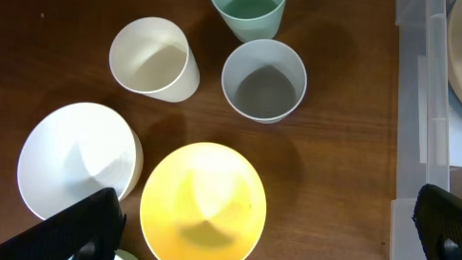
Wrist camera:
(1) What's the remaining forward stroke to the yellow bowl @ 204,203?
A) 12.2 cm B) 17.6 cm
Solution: B
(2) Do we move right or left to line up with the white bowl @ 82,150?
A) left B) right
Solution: A
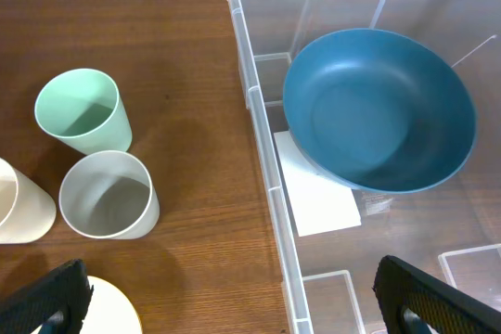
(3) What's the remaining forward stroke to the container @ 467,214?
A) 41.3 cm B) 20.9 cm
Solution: B
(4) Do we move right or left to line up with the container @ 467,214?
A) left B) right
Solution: B
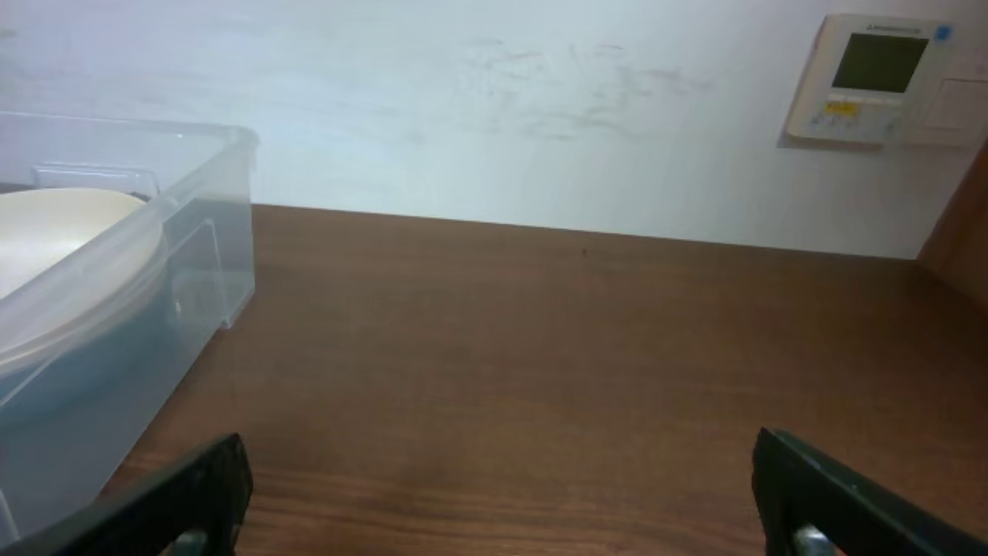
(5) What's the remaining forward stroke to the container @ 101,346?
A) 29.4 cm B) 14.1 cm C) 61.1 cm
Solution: B
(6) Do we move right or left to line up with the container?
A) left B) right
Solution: A
